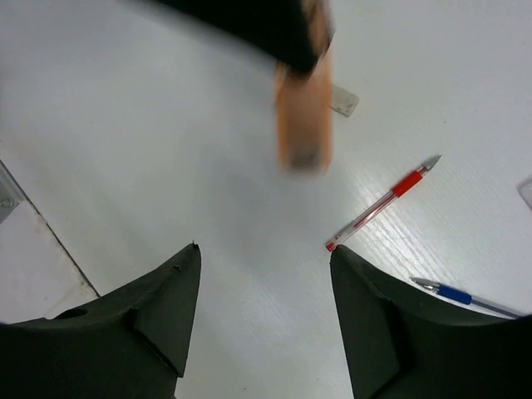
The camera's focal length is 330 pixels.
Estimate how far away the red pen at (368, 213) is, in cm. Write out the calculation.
Physical size ~ 13.9 cm
Endpoints: (326, 248), (441, 155)
Size in pixels = sqrt((441 - 326)**2 + (248 - 155)**2) = 148 px
Depth = focal length * physical size / size in pixels = 330 * 13.9 / 148 = 31.0 cm
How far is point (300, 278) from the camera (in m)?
0.338
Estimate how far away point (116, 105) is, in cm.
37.0
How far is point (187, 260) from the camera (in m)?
0.122
